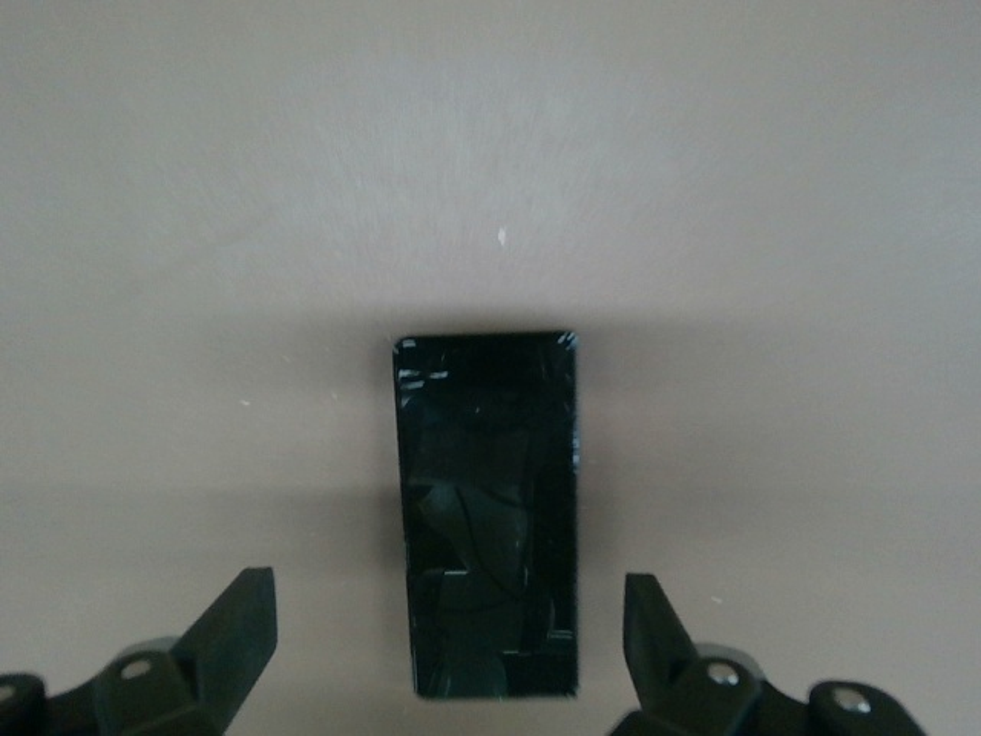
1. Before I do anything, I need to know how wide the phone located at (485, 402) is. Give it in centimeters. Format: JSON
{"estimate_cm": 6.6}
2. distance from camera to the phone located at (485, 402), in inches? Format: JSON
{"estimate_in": 8.7}
